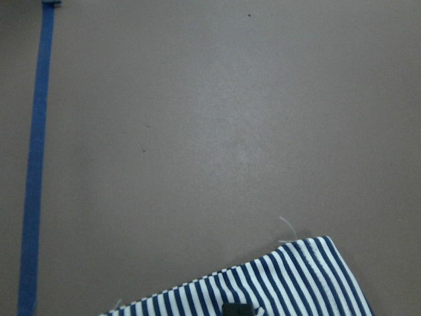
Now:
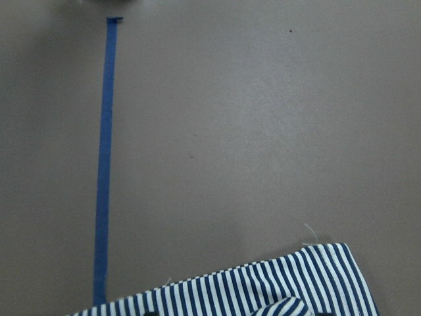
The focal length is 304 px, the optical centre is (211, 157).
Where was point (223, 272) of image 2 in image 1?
[187, 285]
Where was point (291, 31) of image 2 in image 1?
[249, 15]
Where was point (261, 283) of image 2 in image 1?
[233, 293]
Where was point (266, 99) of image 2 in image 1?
[227, 84]
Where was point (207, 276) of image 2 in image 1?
[167, 292]
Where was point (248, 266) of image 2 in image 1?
[217, 274]
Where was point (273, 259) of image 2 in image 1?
[247, 263]
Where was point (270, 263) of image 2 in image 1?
[242, 267]
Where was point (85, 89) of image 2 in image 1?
[13, 79]
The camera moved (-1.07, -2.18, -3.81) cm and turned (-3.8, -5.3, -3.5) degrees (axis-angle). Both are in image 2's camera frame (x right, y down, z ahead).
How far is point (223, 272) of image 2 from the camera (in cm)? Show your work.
In image 1: (187, 285)
Lens distortion: small
With the camera's turn undone = (187, 285) rotated by (3.8, 5.3, 3.5) degrees = (208, 261)
Shift in x = 208 - 223 = -15 px
Pixels from centre = 208 - 211 = -3 px
Depth = (focal length * move right - pixels from centre * move ahead) / shift = (304 * (-1.07) - (-3) * (-3.81)) / (-15) = (-325.28 - 11.43) / (-15) = -336.71 / (-15) = 22.4 cm
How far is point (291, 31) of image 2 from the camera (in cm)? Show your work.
In image 1: (249, 15)
Lens distortion: small
With the camera's turn undone = (249, 15) rotated by (3.8, 5.3, 3.5) degrees = (290, -10)
Shift in y = -10 - 31 = -41 px
Pixels from centre = -10 - 157 = -167 px
Depth = (focal length * move down - pixels from centre * move ahead) / shift = (304 * (-2.18) - (-167) * (-3.81)) / (-41) = (-662.72 - 636.27) / (-41) = -1298.99 / (-41) = 31.7 cm
